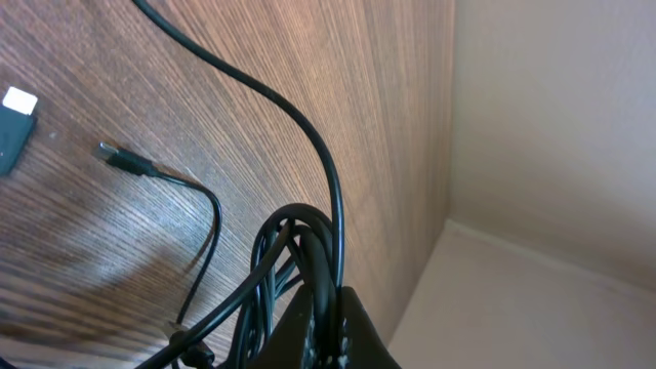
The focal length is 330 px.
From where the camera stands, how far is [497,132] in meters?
0.630

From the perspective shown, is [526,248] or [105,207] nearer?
[105,207]

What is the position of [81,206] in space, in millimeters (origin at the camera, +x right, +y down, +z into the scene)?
(-109, 9, 145)

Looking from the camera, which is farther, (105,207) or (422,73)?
(422,73)

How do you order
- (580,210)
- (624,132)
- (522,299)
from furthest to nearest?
1. (522,299)
2. (580,210)
3. (624,132)

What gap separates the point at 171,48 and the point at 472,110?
58.1 cm

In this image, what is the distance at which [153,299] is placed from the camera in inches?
7.54

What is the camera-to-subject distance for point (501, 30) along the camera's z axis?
0.477 m

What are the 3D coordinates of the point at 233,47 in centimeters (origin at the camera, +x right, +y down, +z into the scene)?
(-5.3, -7.7, 18.5)

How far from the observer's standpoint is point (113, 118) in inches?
5.68

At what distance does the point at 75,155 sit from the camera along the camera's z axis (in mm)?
137

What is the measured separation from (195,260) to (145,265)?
0.033 metres

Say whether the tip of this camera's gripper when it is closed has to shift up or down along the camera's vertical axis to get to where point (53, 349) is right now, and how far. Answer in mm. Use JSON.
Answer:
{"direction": "down", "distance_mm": 43}

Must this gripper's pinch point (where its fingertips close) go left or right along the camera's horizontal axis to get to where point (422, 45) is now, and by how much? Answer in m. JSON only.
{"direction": "right", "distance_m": 0.118}

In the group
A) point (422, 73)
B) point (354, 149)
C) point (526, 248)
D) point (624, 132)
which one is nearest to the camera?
point (354, 149)

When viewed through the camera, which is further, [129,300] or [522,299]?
[522,299]

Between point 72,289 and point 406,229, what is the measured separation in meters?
0.530

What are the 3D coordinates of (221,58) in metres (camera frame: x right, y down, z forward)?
(-0.058, -0.069, 0.180)

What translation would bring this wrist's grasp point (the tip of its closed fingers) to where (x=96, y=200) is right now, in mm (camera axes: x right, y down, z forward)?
(-104, -27, 54)

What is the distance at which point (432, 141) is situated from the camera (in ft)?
1.901

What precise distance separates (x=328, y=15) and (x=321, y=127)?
85 mm

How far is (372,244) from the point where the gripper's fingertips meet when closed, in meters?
0.394

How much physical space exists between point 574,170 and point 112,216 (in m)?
0.716

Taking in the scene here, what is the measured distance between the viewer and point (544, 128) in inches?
22.44

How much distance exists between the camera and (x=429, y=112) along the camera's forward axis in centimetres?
51.7

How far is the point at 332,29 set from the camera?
0.830 ft

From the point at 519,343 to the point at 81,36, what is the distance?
3.037 feet
